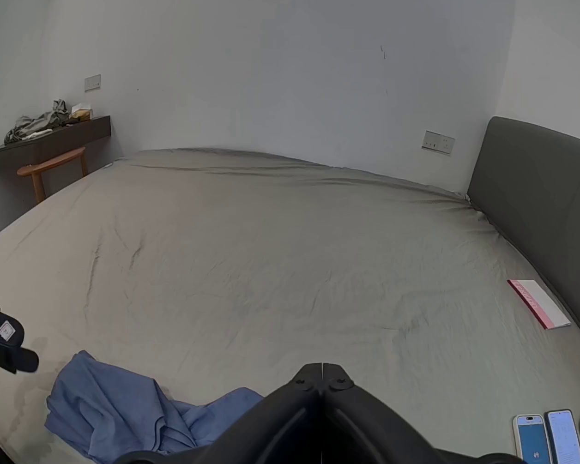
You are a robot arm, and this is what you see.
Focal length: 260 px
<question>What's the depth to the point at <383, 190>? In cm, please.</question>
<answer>~111.6 cm</answer>
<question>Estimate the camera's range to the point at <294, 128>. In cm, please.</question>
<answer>~130.9 cm</answer>
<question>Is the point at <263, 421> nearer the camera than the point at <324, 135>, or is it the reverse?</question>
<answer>the point at <263, 421></answer>
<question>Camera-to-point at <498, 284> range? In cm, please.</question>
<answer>~57.6 cm</answer>
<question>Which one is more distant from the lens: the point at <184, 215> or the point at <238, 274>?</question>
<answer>the point at <184, 215></answer>
